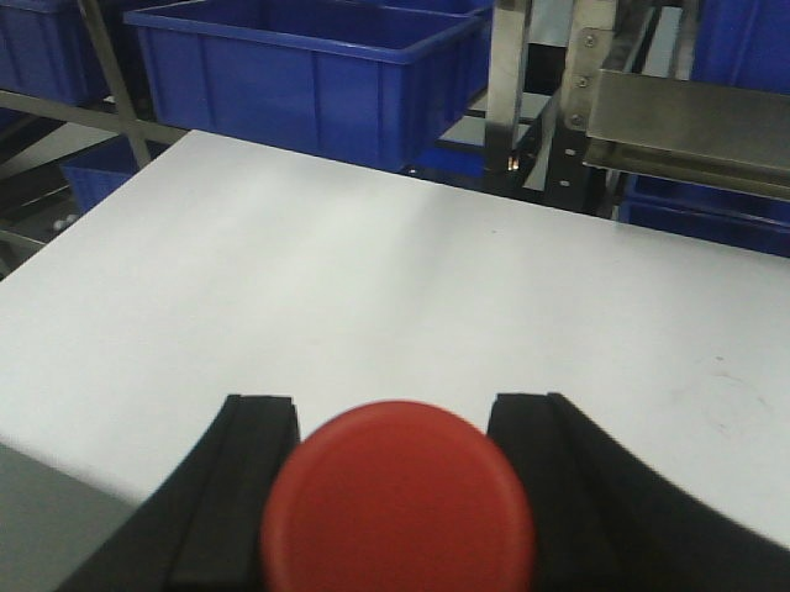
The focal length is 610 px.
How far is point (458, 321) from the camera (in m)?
0.60
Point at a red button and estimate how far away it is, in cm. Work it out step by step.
Location: (396, 500)
Edges: (270, 497), (525, 497)
Size in the image = 525 - 270 = 255 px
True size ≈ 3.5 cm
Distance = focal length × true size / size in the image = 610 × 3.5 / 255 = 8.4 cm
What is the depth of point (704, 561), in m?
0.07
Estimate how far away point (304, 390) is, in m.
0.55
